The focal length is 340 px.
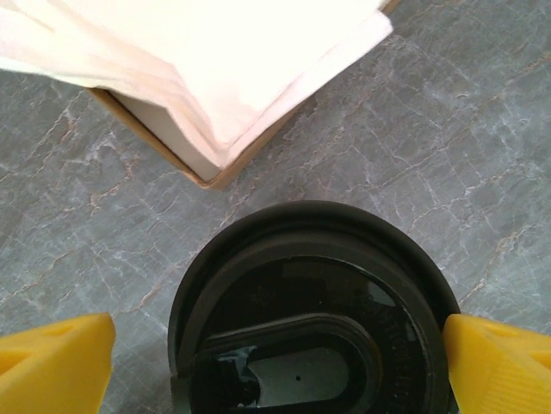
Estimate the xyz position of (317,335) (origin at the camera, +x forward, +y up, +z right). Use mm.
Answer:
(98, -38, 11)

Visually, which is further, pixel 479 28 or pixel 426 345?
pixel 479 28

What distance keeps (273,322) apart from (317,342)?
0.01 metres

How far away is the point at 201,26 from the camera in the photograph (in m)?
0.17

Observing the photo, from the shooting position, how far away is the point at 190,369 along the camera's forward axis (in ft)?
0.33

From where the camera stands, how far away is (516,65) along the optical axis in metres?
0.21

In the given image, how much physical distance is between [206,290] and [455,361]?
71mm

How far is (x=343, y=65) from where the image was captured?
0.489ft

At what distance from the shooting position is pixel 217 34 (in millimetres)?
163

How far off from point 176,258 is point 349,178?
121mm

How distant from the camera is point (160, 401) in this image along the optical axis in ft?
0.70

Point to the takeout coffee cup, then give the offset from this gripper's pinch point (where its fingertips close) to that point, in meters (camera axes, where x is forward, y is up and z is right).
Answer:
[310,319], offset (0.005, 0.002, 0.009)

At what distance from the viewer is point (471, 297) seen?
21.0 centimetres

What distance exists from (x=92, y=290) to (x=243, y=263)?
0.16 metres

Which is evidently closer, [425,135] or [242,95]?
[242,95]

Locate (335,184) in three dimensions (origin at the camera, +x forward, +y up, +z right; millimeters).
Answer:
(210, 12, 35)

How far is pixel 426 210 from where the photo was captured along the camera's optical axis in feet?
0.69

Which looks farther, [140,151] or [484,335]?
[140,151]
